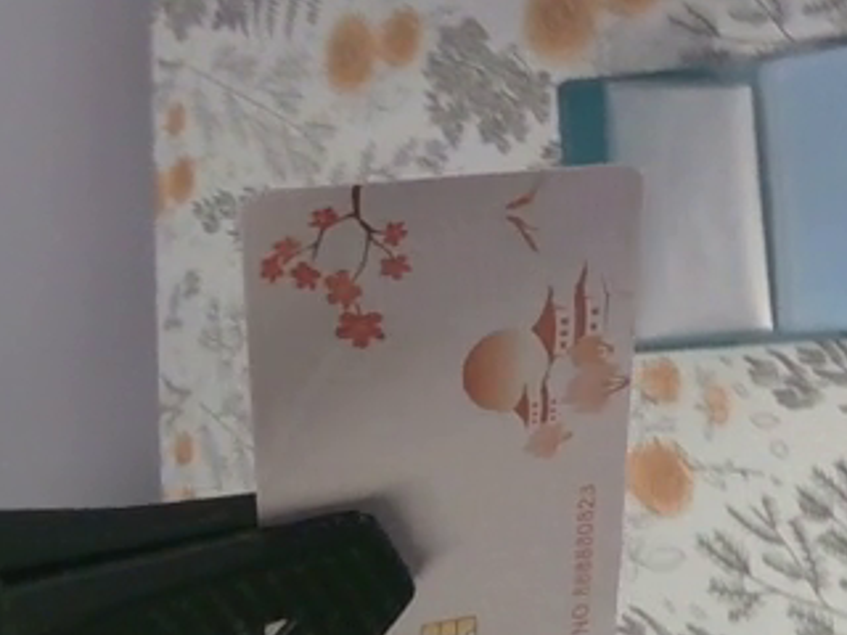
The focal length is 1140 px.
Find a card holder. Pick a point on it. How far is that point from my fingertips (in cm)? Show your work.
Where the fingertips would meet: pixel (546, 623), depth: about 9.5 cm
Card holder: pixel (827, 157), depth: about 39.1 cm
Forward = object depth - fingertip depth = 39.1 - 9.5 = 29.6 cm
Right of the fingertips: about 10.2 cm
Down from the fingertips: about -5.5 cm
Total distance = sqrt(forward^2 + right^2 + down^2) = sqrt(29.6^2 + 10.2^2 + (-5.5)^2) = 31.8 cm
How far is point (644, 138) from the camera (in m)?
0.405
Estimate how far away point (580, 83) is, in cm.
42.2
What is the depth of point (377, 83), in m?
0.578
